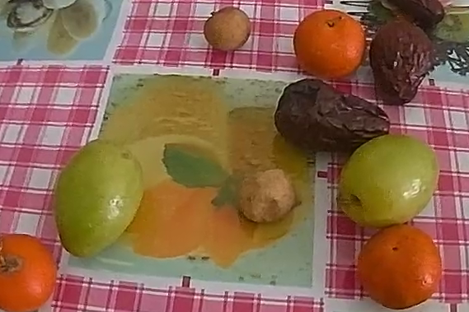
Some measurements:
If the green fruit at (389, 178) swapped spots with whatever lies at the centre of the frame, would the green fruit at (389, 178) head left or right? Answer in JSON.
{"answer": "left"}
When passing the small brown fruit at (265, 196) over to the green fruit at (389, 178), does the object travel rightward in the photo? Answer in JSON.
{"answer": "yes"}
